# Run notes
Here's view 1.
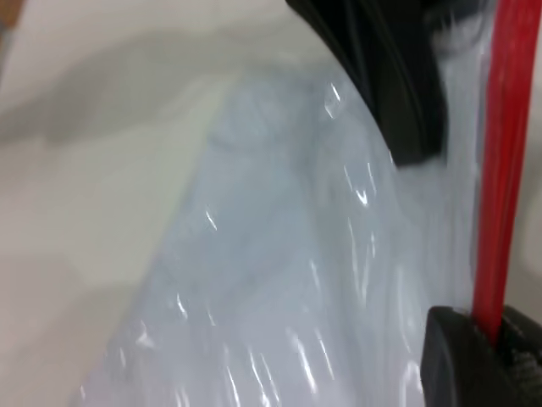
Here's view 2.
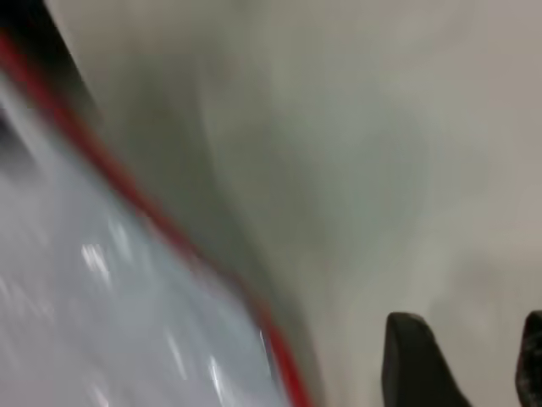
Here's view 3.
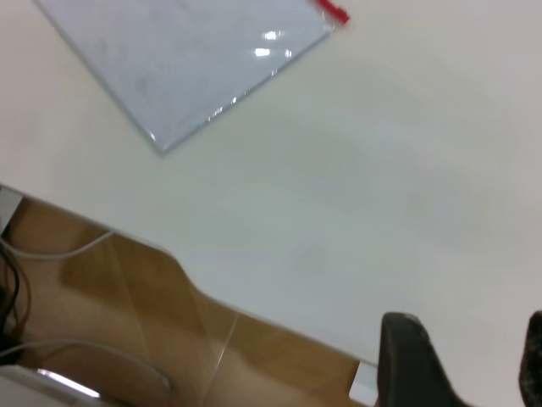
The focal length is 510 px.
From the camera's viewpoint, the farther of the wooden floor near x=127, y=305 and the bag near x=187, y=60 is the wooden floor.
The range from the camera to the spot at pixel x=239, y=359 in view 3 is 125.6 centimetres.
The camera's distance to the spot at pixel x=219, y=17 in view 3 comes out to 53.2 centimetres.
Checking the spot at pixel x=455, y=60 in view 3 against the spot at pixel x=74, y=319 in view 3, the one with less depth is the spot at pixel x=455, y=60 in view 3.
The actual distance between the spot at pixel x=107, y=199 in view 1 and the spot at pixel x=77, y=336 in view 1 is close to 9.4 centimetres.
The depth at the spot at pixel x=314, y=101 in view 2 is 28.7 centimetres.
